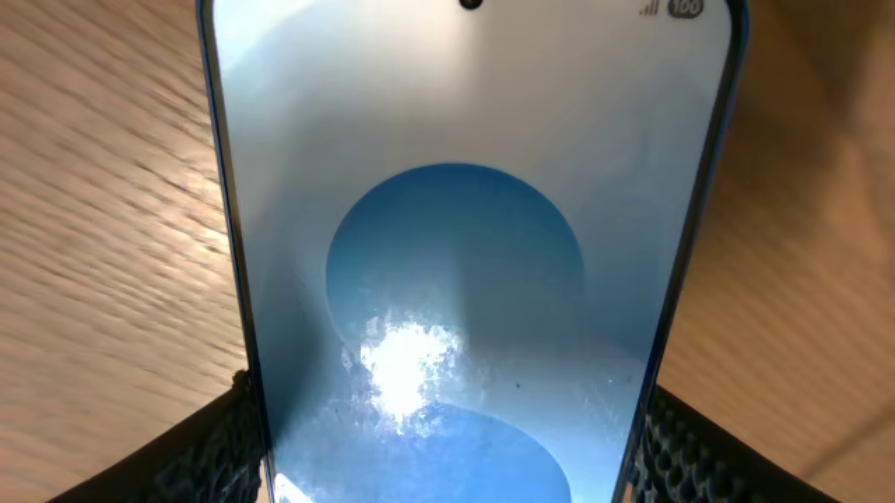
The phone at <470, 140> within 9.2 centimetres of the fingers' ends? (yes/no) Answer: yes
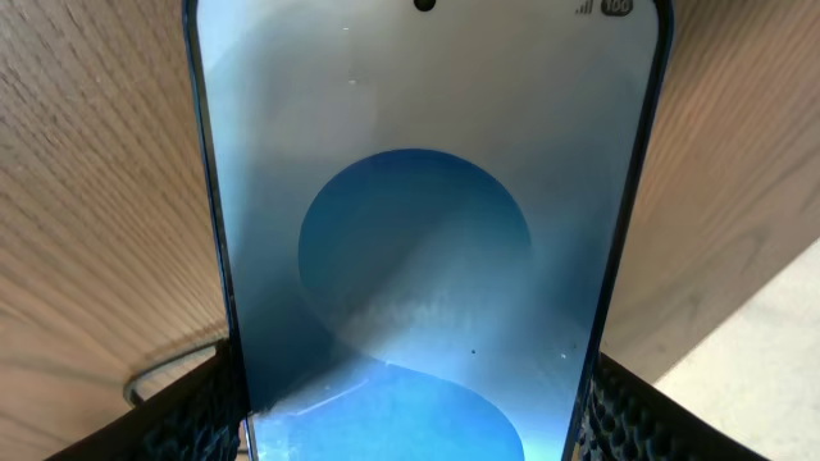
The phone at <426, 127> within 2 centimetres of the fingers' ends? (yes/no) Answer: no
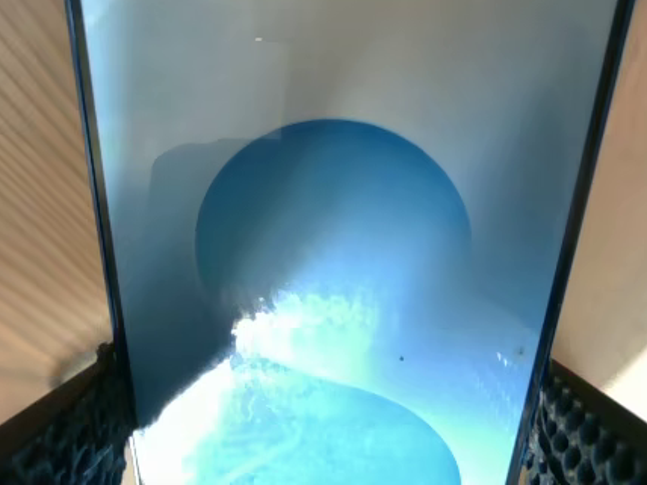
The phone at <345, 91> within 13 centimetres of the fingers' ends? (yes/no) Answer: yes
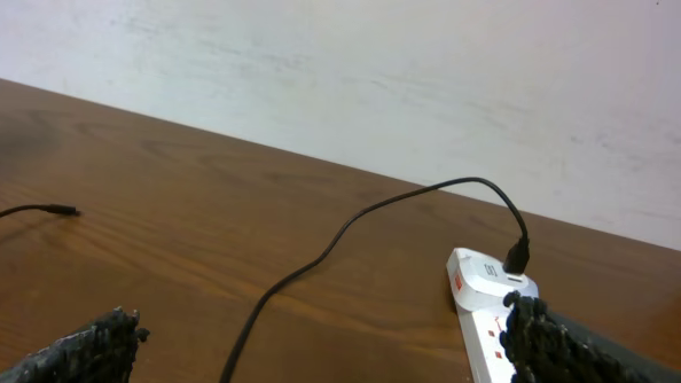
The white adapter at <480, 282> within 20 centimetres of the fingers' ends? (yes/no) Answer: no
